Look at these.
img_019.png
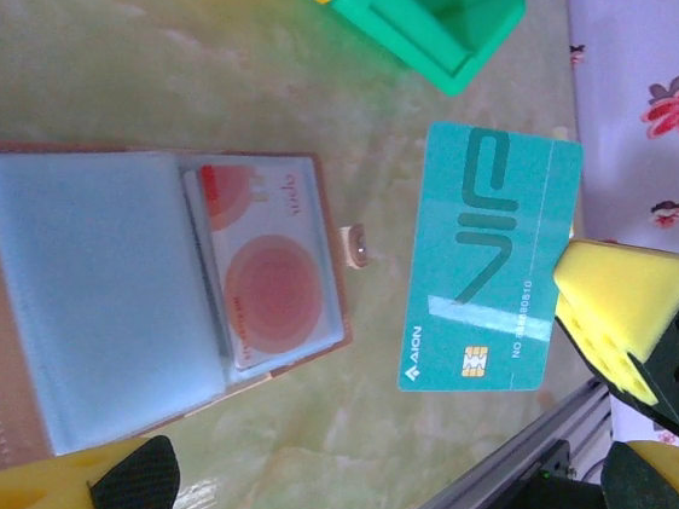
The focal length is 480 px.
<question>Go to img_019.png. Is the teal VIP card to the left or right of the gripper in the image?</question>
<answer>right</answer>
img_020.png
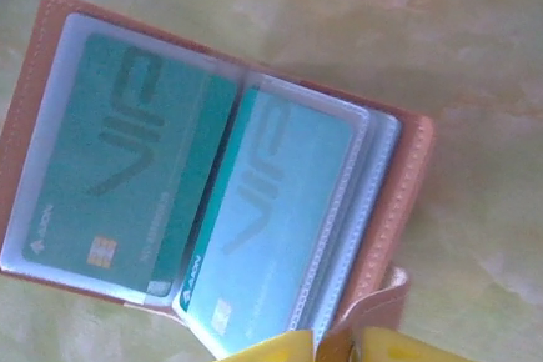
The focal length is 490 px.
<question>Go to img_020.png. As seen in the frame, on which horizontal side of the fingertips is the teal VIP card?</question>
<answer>left</answer>
